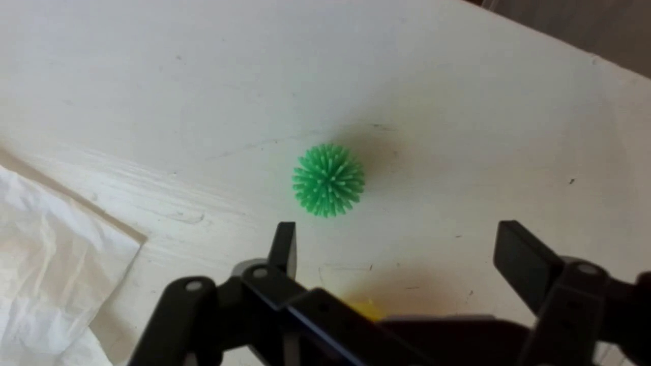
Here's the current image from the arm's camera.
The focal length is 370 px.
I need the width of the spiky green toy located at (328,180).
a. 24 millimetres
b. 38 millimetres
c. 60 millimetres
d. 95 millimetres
b. 38 millimetres

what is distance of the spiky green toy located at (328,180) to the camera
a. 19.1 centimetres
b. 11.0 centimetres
a. 19.1 centimetres

